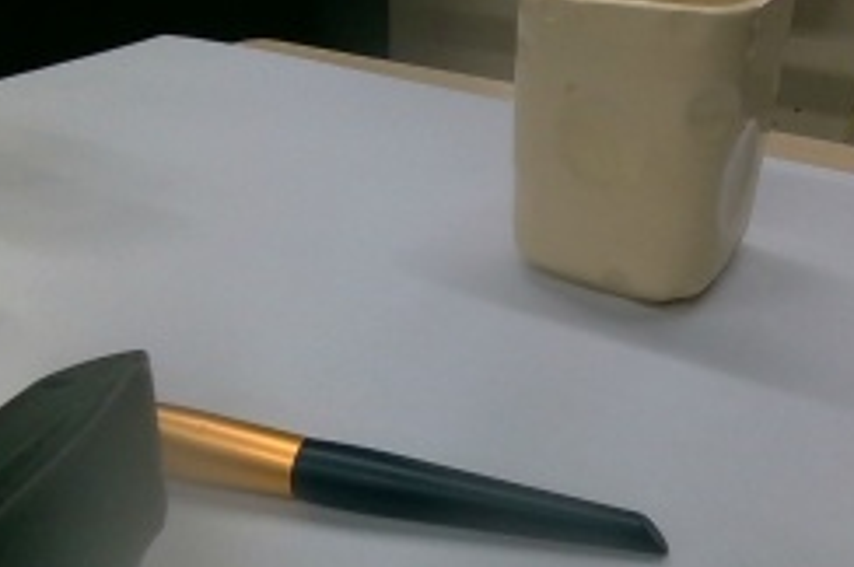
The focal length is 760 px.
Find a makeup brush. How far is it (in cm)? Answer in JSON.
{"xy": [222, 453], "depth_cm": 20.7}
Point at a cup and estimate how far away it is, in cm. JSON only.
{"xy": [649, 36], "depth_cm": 23.3}
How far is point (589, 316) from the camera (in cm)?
28.2
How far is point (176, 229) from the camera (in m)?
0.350
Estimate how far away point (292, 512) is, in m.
0.207
